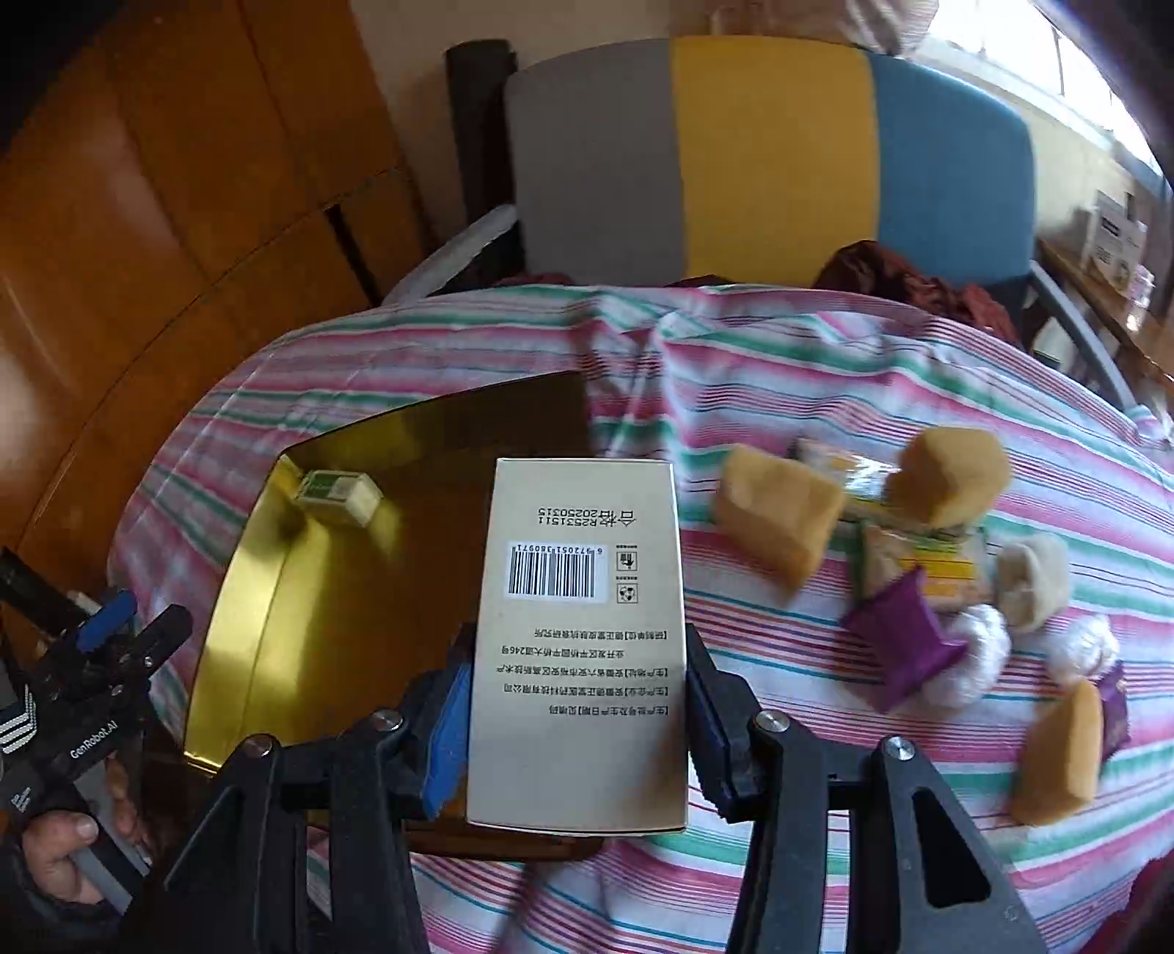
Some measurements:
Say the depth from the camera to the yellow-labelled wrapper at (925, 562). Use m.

0.196 metres

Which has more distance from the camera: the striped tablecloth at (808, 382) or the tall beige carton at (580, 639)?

The striped tablecloth

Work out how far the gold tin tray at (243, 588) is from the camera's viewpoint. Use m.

0.271 metres

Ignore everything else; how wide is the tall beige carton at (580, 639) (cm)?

5.0 centimetres

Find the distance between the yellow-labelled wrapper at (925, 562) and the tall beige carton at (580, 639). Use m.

0.215 metres

